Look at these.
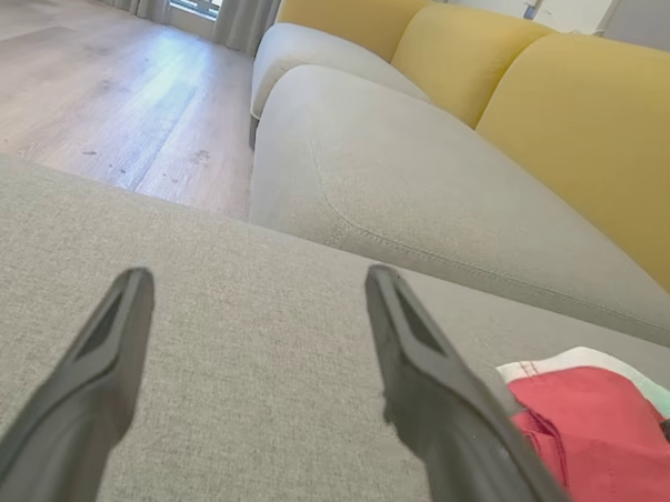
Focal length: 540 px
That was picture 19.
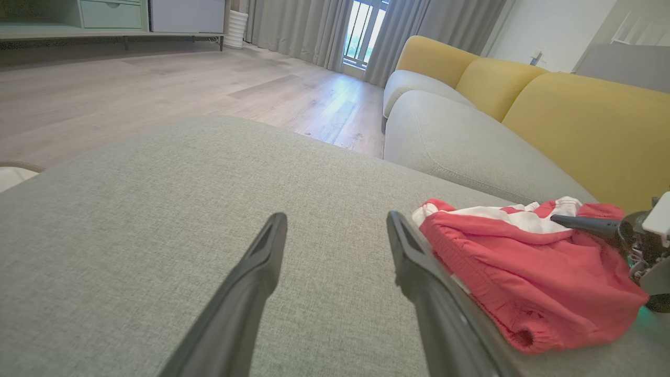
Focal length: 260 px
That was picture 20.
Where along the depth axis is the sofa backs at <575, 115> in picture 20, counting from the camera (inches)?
Relative to the camera, the sofa backs at <575, 115> in picture 20 sits at a depth of 36.7 inches.

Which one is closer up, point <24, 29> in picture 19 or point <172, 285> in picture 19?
For point <24, 29> in picture 19 versus point <172, 285> in picture 19, closer to the camera is point <172, 285> in picture 19.

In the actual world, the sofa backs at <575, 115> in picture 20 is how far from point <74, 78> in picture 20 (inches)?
In the real scene, the sofa backs at <575, 115> in picture 20 and point <74, 78> in picture 20 are separated by 87.0 inches, point to point.

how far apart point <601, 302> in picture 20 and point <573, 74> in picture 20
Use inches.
The distance of point <601, 302> in picture 20 from point <573, 74> in picture 20 is about 56.7 inches.

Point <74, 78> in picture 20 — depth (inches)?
From the lens, point <74, 78> in picture 20 is about 46.3 inches away.

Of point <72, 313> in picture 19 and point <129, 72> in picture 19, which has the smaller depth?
Between point <129, 72> in picture 19 and point <72, 313> in picture 19, the nearer to the camera turns out to be point <72, 313> in picture 19.

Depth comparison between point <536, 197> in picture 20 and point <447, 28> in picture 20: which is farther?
Of the two, point <536, 197> in picture 20 and point <447, 28> in picture 20, the farther is point <447, 28> in picture 20.

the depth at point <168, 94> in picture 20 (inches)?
Point <168, 94> in picture 20 is at a depth of 51.7 inches.

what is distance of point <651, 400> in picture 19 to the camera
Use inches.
In camera coordinates, point <651, 400> in picture 19 has a depth of 12.1 inches.

